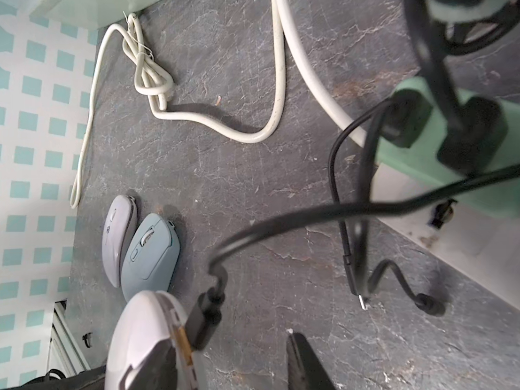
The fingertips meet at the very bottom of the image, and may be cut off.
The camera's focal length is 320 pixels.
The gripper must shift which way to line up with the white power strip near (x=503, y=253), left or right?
Right, no doubt.
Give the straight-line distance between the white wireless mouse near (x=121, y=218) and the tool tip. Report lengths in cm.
Distance is 32.3 cm.
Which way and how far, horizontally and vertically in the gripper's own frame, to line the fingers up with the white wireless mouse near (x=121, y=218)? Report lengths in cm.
It's 13.5 cm left and 11.8 cm down in the gripper's frame.
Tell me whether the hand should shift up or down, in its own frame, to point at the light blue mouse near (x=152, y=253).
In the end effector's frame, the vertical direction toward the light blue mouse near (x=152, y=253) is down.
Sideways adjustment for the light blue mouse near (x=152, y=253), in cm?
Around 7.6 cm left.
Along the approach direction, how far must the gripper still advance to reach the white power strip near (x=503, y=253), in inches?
About 1.2 in along the axis.
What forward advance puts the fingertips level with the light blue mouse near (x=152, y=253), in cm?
That'd be 18.7 cm.
